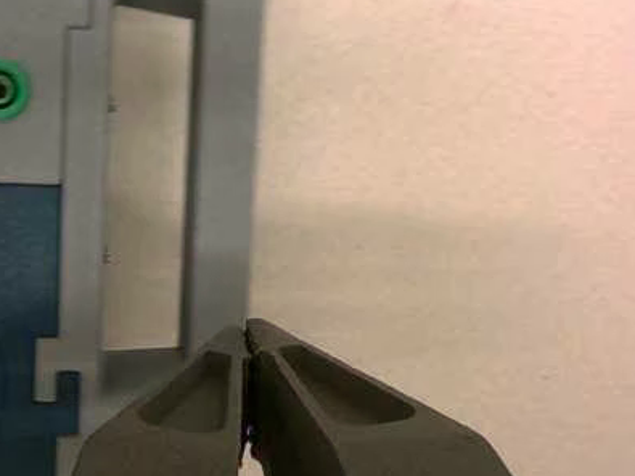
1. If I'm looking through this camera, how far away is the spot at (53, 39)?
151 mm
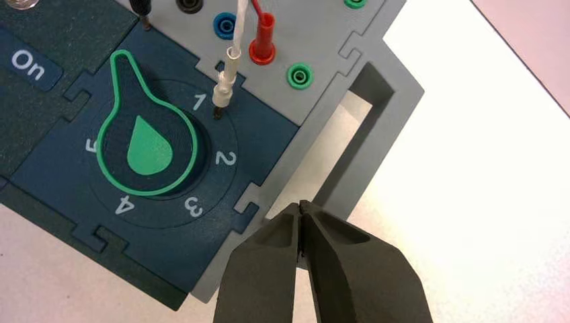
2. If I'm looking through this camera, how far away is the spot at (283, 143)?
154 mm
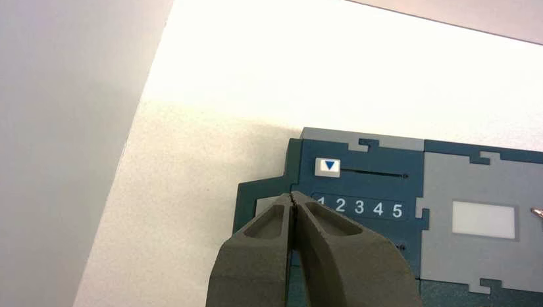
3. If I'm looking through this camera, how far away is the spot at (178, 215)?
312 mm
